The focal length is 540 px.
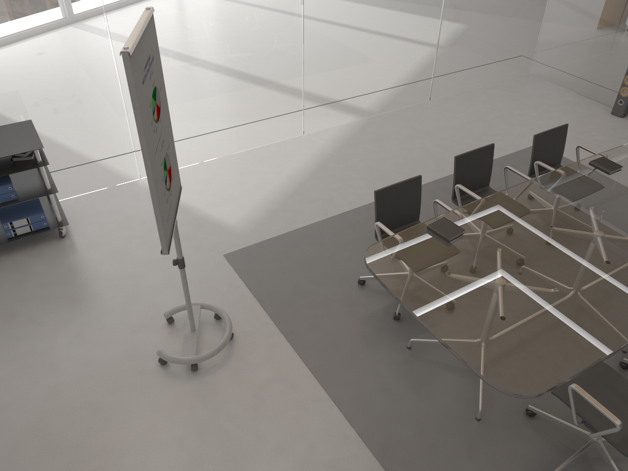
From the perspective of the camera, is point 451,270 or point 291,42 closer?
point 451,270

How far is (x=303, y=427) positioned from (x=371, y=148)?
350 centimetres

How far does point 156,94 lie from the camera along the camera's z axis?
2.72 m

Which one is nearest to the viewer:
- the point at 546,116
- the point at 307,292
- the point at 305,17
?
the point at 307,292

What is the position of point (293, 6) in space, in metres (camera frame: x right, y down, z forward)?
(-0.20, -2.22, 5.28)

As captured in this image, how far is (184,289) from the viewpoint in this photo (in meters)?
3.41

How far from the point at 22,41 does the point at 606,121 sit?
20.4 feet

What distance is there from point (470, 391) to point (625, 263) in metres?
1.22

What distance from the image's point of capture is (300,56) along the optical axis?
18.4 ft

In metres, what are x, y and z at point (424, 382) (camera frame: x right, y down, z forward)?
(0.70, 0.94, 3.45)

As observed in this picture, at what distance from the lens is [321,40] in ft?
18.5

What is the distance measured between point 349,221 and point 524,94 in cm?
380

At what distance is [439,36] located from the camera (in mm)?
6482

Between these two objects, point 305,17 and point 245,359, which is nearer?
point 245,359

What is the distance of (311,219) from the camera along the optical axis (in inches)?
192

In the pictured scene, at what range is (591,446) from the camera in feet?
9.86

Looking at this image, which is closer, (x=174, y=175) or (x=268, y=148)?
(x=174, y=175)

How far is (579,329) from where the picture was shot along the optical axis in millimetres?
2863

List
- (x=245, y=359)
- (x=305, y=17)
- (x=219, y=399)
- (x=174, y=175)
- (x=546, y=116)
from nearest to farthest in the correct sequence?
1. (x=174, y=175)
2. (x=219, y=399)
3. (x=245, y=359)
4. (x=305, y=17)
5. (x=546, y=116)

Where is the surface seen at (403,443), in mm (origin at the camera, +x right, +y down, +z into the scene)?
(515, 1193, 3117)

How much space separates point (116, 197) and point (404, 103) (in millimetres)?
3633

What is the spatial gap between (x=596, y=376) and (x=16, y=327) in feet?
12.2

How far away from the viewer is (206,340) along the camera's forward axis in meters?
3.73
